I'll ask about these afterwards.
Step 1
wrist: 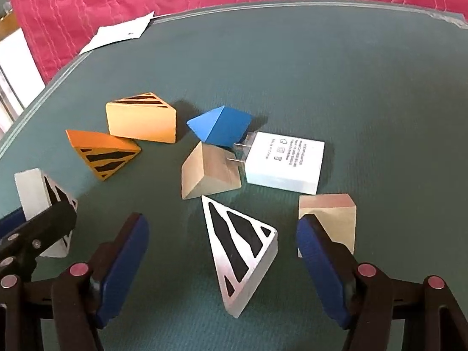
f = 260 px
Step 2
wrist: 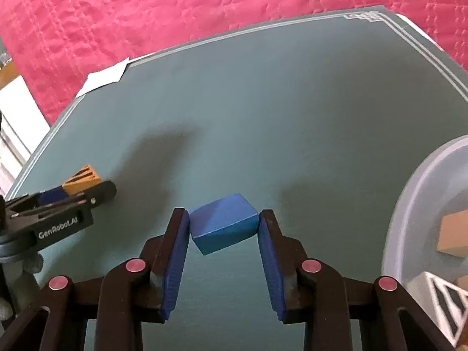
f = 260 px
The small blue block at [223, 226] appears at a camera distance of 109 millimeters.
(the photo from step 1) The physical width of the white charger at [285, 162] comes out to 43 millimeters.
